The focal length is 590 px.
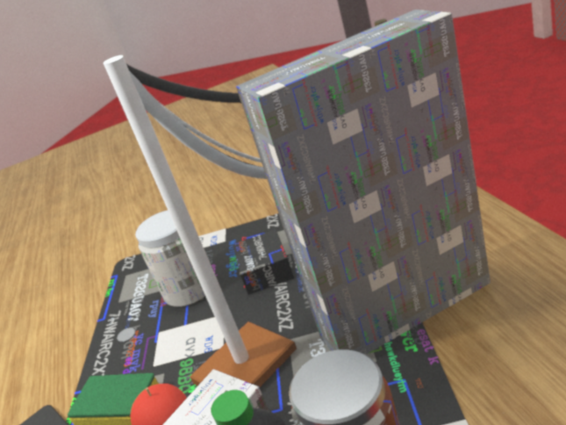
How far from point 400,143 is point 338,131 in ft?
0.24

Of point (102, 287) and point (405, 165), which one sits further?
point (102, 287)

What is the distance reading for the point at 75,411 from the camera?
671mm

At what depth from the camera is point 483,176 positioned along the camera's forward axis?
207.1cm

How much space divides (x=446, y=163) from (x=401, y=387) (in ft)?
0.76

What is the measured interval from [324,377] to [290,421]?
171mm

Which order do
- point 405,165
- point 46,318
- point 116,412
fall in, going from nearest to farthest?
1. point 405,165
2. point 116,412
3. point 46,318

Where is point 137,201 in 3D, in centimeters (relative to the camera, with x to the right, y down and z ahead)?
(-29.7, -2.2, 119.0)

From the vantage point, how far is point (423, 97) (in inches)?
22.18

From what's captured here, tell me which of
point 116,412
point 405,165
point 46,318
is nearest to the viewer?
point 405,165

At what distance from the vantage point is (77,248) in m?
1.09

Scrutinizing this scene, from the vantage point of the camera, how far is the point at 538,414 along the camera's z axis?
21.16 inches

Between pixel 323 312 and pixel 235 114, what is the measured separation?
93.7 cm

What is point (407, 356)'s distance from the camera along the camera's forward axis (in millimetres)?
636

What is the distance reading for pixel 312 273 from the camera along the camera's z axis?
0.59 m

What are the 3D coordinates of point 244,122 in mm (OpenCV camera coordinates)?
(-93, -216, 1408)

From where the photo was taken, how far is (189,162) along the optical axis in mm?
1287

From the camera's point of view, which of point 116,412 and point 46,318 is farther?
point 46,318

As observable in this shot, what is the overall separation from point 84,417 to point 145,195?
60.6cm

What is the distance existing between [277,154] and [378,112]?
106 millimetres

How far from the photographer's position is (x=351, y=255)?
0.60 meters

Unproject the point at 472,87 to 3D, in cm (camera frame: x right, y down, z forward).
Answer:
(88.1, -58.2, 275.2)
